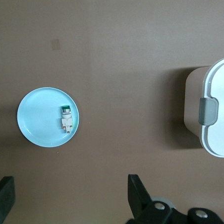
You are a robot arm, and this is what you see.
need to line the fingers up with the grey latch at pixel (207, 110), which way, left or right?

The grey latch at pixel (207, 110)? right.

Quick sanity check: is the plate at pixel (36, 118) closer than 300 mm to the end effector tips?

No.

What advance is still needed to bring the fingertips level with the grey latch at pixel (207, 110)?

Roughly 0.275 m.

